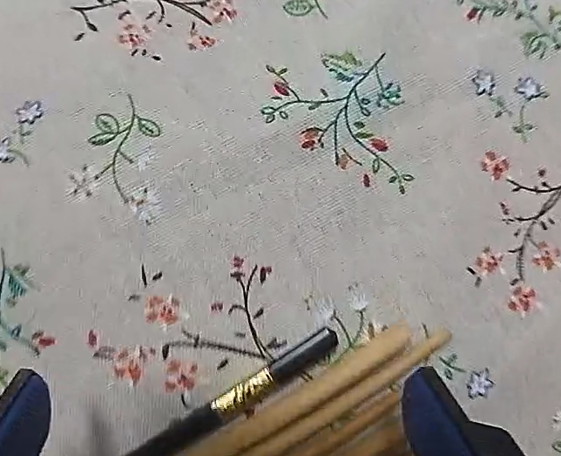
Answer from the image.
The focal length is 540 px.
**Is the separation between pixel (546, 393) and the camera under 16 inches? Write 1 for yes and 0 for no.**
1

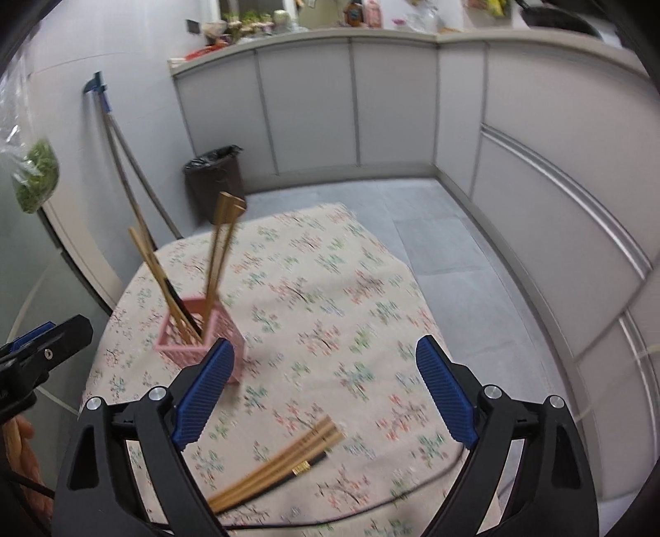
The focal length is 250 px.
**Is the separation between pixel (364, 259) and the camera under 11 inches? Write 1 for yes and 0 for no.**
0

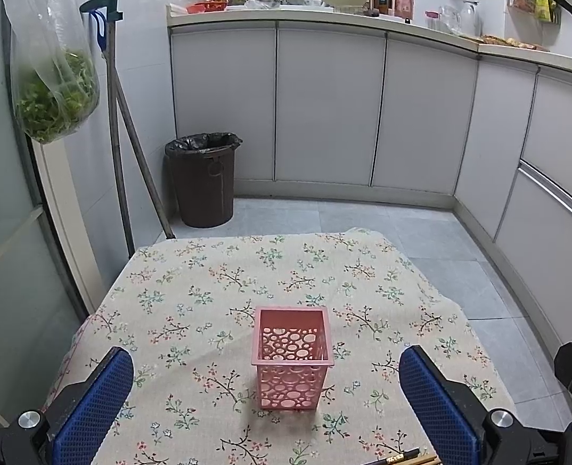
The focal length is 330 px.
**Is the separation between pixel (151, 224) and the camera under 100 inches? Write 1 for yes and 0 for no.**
1

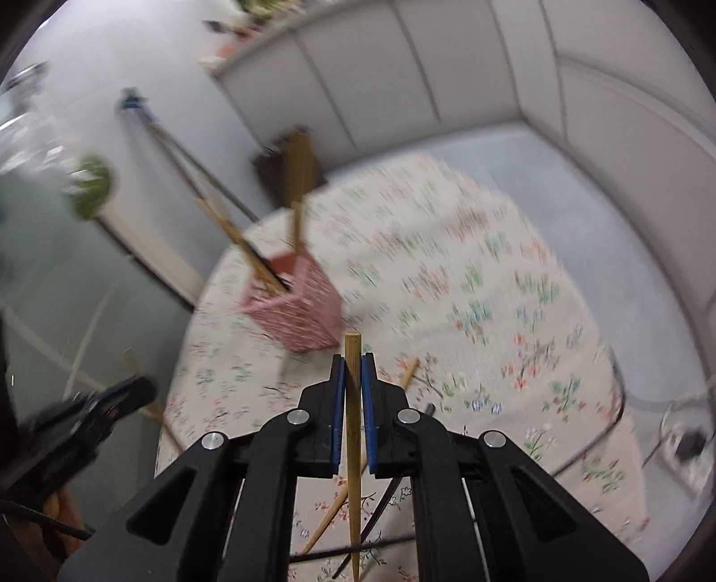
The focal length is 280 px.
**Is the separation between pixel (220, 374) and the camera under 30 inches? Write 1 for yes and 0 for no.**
1

